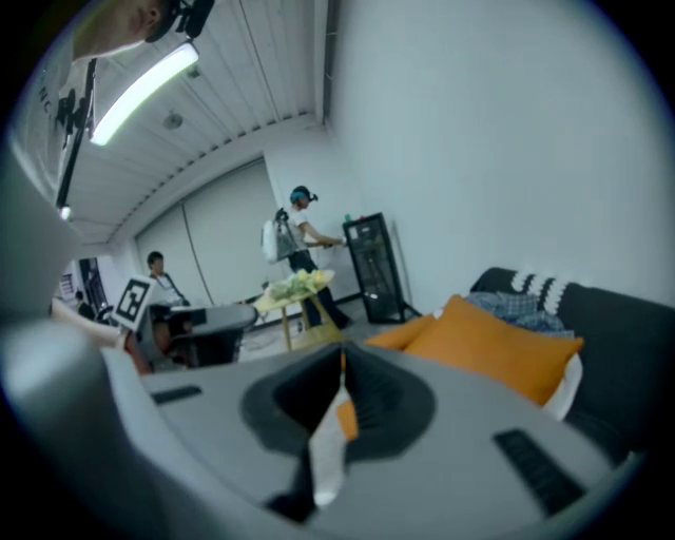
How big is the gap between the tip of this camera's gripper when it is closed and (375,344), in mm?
480

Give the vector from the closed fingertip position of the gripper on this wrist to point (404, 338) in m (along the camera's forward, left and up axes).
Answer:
(0.383, -0.219, -0.200)

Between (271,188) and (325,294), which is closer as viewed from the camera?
(325,294)

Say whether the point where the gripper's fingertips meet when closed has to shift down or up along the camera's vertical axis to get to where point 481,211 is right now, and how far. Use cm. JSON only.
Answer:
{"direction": "up", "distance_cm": 25.8}

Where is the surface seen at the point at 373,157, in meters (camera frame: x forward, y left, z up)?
(1.228, -0.280, 0.923)

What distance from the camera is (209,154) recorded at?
5.861 feet

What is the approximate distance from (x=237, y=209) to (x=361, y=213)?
6.251ft

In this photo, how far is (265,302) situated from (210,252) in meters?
2.217

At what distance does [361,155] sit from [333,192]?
2.351 ft

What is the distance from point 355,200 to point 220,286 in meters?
2.559

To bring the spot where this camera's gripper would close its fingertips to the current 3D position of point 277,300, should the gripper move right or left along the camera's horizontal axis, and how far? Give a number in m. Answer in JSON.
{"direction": "left", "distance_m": 0.357}

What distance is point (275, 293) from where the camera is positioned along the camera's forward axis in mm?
863

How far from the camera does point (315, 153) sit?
2.010 meters

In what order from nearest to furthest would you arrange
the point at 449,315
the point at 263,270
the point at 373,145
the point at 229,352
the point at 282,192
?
the point at 229,352, the point at 449,315, the point at 373,145, the point at 282,192, the point at 263,270

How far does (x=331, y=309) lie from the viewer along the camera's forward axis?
1641 millimetres

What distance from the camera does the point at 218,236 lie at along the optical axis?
7.176ft

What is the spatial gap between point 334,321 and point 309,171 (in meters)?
1.989

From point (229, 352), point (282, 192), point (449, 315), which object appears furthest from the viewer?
point (282, 192)

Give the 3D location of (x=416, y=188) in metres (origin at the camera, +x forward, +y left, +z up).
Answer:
(0.863, -0.450, 0.456)

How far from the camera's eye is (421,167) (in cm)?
74.5

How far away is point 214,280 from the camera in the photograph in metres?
2.262

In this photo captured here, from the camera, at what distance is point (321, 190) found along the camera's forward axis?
2074mm

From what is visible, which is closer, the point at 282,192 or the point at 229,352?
the point at 229,352

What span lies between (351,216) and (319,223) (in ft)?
1.502

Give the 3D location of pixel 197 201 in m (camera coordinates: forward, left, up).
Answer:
(2.057, 2.445, 1.043)

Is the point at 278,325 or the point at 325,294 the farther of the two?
the point at 278,325

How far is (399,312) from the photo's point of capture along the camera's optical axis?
1.420 meters
